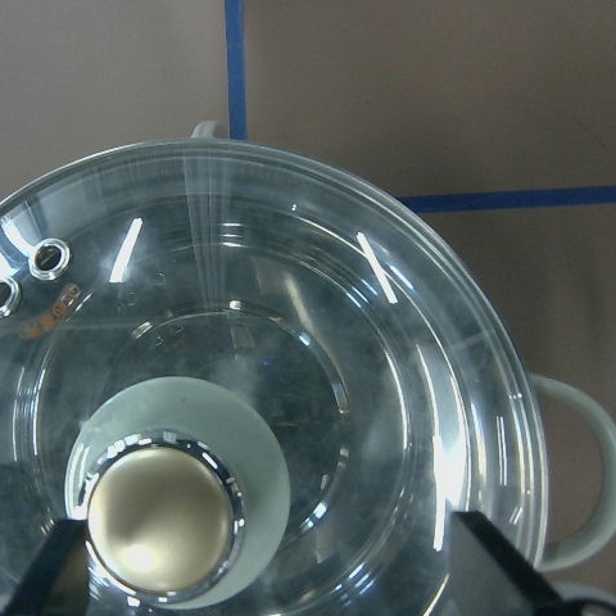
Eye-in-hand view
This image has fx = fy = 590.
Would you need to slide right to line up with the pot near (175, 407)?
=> no
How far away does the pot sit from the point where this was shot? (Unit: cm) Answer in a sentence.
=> Its depth is about 17.0 cm.
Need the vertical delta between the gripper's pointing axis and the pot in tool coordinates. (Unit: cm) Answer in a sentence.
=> Offset is 2.9 cm up.
